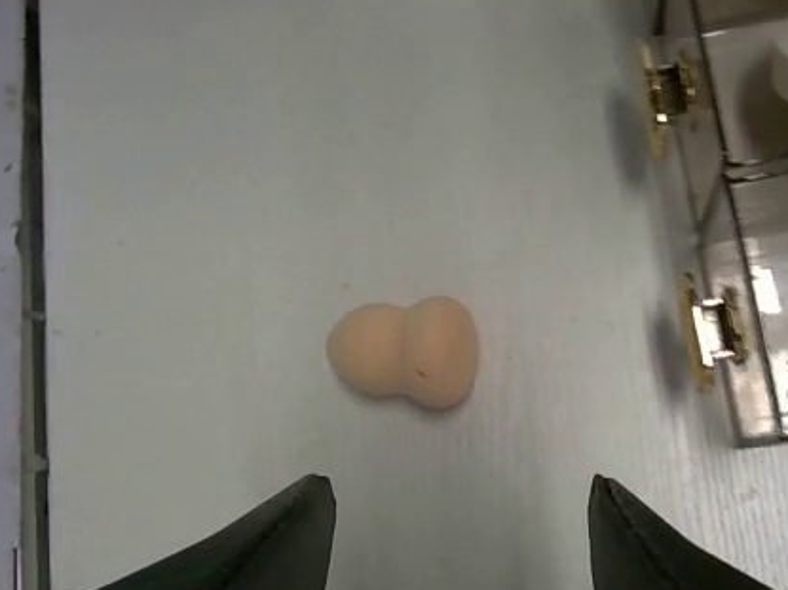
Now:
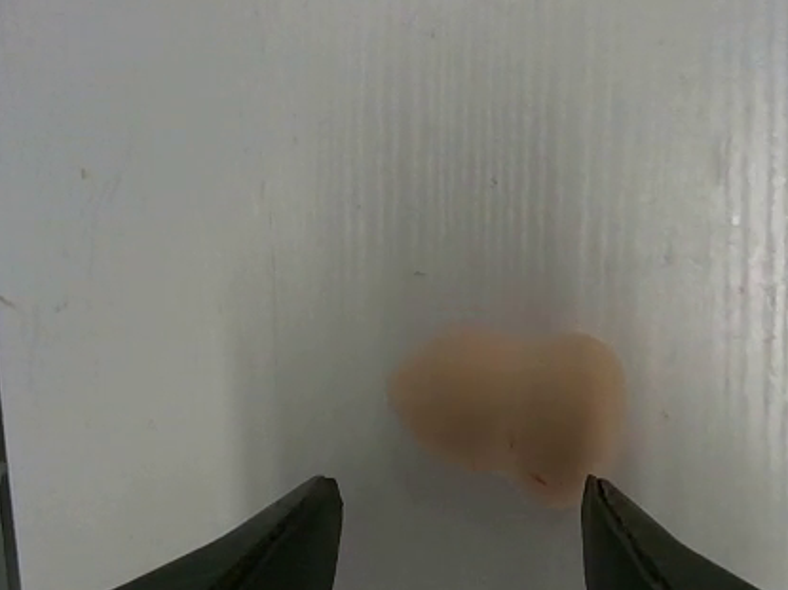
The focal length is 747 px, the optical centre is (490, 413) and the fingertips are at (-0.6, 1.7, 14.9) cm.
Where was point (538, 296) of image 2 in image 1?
[422, 288]
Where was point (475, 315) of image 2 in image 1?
[383, 304]
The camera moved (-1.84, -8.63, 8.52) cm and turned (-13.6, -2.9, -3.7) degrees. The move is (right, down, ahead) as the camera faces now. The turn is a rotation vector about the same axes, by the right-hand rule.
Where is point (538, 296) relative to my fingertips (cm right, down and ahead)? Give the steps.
Match in image 1: (422, 288)
Lens distortion: small
Without the rotation = (422, 288) rotated by (13.6, 2.9, 3.7) degrees = (471, 92)
Disparity in y = 92 − 296 = -204 px
Pixels from centre = 92 − 413 = -321 px
Depth = (focal length × move down − pixels from centre × move ahead) ÷ disparity = (747 × (-8.63) − (-321) × 8.52) ÷ (-204) = (-6446.61 − (-2734.92)) ÷ (-204) = -3711.69 ÷ (-204) = 18.2 cm
Right of the camera = (x − centre x) × depth ÷ focal length = (538 − 490) × 18.2 ÷ 747 = 1.2 cm
Down from the camera = (y − centre y) × depth ÷ focal length = (296 − 413) × 18.2 ÷ 747 = -2.9 cm
From the fingertips = (right, down, depth) − fingertips = (1.2, -2.9, 18.2) − (-0.6, 1.7, 14.9) = (1.8, -4.6, 3.3) cm
Between the fingers? no
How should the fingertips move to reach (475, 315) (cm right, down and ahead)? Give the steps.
Match in image 1: (383, 304)
Lens distortion: small
Without the rotation = (383, 304) rotated by (13.6, 2.9, 3.7) degrees = (429, 108)
Disparity in y = 108 − 315 = -207 px
Pixels from centre = 108 − 413 = -305 px
Depth = (focal length × move down − pixels from centre × move ahead) ÷ disparity = (747 × (-8.63) − (-305) × 8.52) ÷ (-207) = (-6446.61 − (-2598.6)) ÷ (-207) = -3848.01 ÷ (-207) = 18.6 cm
Right of the camera = (x − centre x) × depth ÷ focal length = (475 − 490) × 18.6 ÷ 747 = -0.4 cm
Down from the camera = (y − centre y) × depth ÷ focal length = (315 − 413) × 18.6 ÷ 747 = -2.4 cm
From the fingertips = (right, down, depth) − fingertips = (-0.4, -2.4, 18.6) − (-0.6, 1.7, 14.9) = (0.2, -4.1, 3.7) cm
Between the fingers? no
